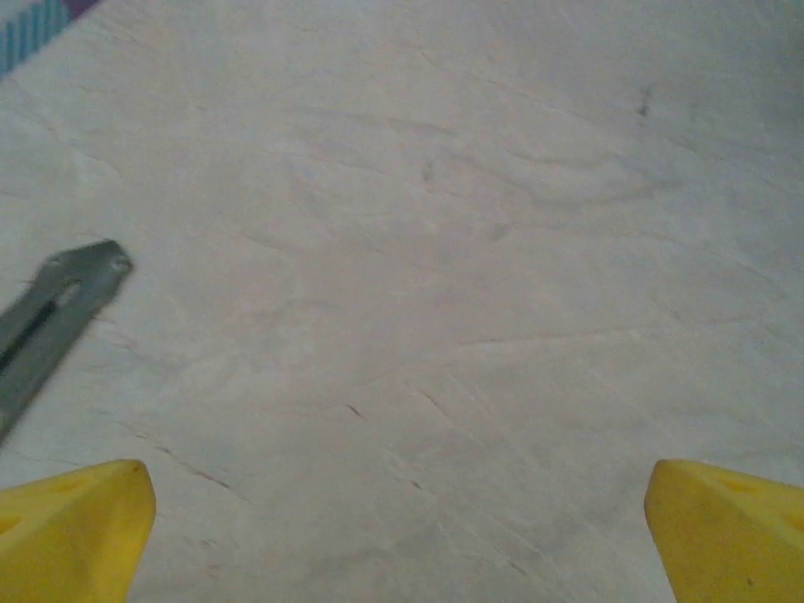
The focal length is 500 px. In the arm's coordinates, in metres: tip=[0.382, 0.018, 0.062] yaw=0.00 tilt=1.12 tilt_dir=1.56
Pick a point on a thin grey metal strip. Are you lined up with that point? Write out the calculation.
Thin grey metal strip: pixel (57, 320)
Where the gripper would land if lowered vertically: (393, 540)
Gap right in the picture ≈ -0.111 m
Gap up in the picture ≈ 0.065 m
Picture right, in the arm's axes = (cos(yaw), sin(yaw)) = (cos(0.00), sin(0.00)) = (1.000, 0.000)
Picture up, in the arm's axes = (-sin(yaw), cos(yaw)) = (0.000, 1.000)
Move = gap right × picture right + gap up × picture up = -0.111 × (1.000, 0.000) + 0.065 × (0.000, 1.000) = (-0.111, 0.065) m
New position = tip + move = (0.382, 0.018) + (-0.111, 0.065) = (0.271, 0.083) m
Distance to move = √((-0.111)² + 0.065²) = 0.129 m
Lined up (within 0.02 m)? 0.129 ≥ 0.02, so no
